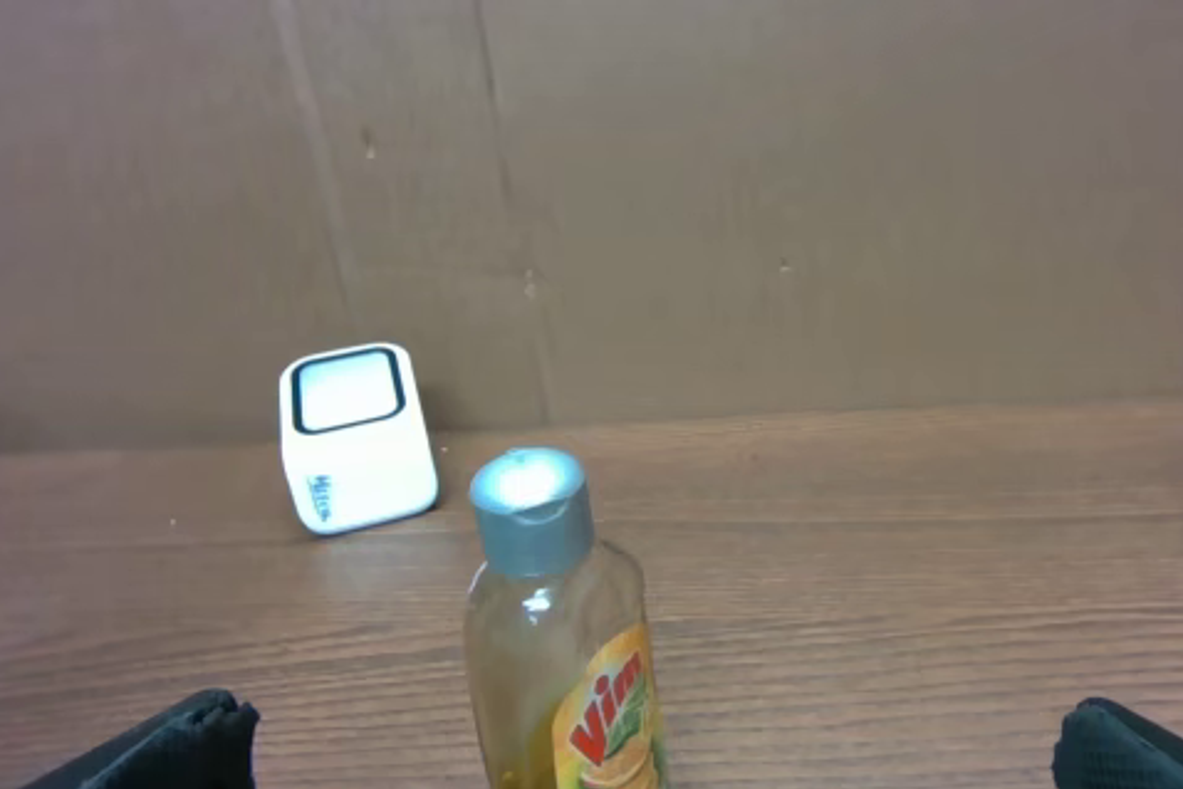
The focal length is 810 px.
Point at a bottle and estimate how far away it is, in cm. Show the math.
Location: (553, 622)
Edges: (471, 687), (650, 660)
Size in pixels = sqrt((650 - 471)^2 + (687 - 660)^2) = 181 px
Actual size ≈ 5.1 cm
Distance = focal length * actual size / size in pixels = 810 * 5.1 / 181 = 22.8 cm
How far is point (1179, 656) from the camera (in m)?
0.354
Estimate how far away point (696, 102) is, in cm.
54.4
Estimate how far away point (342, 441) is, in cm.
51.3
